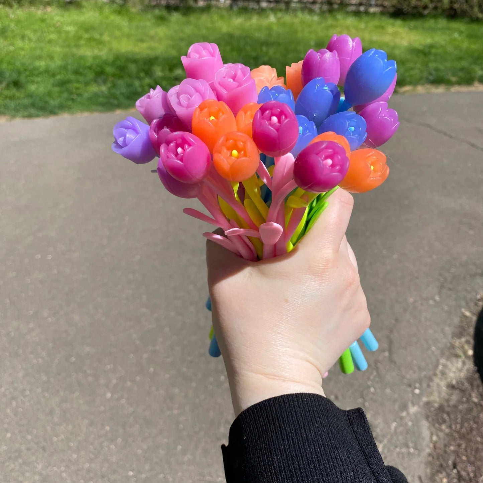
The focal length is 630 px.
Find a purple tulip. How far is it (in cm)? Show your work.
Position in the image: (321, 166)
Edge pixels: (296, 183), (345, 149)
Size in the image = sqrt((345 - 296)**2 + (183 - 149)**2) = 60 px
True size ~ 3.2 cm
Depth = focal length * true size / size in the image = 630 * 3.2 / 60 = 33.6 cm
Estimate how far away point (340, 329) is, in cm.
44.6
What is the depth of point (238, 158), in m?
0.34
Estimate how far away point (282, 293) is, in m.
0.43
